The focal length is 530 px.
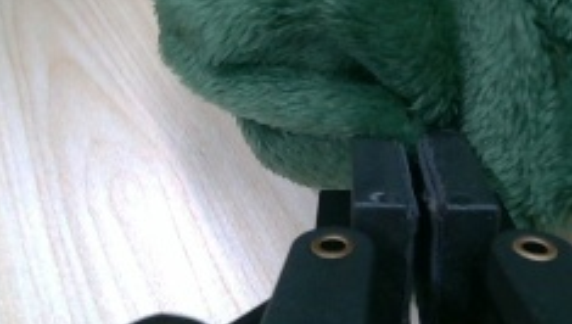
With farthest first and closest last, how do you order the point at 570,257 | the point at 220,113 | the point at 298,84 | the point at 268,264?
the point at 220,113 → the point at 268,264 → the point at 298,84 → the point at 570,257

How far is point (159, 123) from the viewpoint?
15.8 centimetres

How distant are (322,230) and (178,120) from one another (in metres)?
0.093

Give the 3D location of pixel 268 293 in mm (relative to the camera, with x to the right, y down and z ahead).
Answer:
(-4, 31, 130)

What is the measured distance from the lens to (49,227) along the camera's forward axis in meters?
0.154

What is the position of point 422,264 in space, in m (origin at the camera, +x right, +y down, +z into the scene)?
(0.021, 0.016, 0.080)

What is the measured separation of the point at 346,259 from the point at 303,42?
43mm

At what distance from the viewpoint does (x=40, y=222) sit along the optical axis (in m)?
0.156

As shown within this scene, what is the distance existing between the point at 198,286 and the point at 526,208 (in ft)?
0.272

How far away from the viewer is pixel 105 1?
7.25 inches

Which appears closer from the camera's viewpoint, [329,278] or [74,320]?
[329,278]

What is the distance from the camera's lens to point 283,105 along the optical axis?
0.300ft

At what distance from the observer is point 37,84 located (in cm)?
17.7

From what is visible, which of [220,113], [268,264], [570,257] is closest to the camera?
[570,257]

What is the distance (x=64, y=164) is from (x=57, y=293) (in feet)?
0.121

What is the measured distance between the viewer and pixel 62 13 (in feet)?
0.614

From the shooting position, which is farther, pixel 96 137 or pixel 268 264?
pixel 96 137

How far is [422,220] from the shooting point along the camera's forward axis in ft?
0.260

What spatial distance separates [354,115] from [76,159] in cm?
10.2

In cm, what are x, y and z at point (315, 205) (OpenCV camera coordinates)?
(0.8, 1.1, 13.4)

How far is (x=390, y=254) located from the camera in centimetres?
7.5

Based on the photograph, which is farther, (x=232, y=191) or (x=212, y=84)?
(x=232, y=191)

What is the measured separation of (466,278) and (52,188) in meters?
0.125
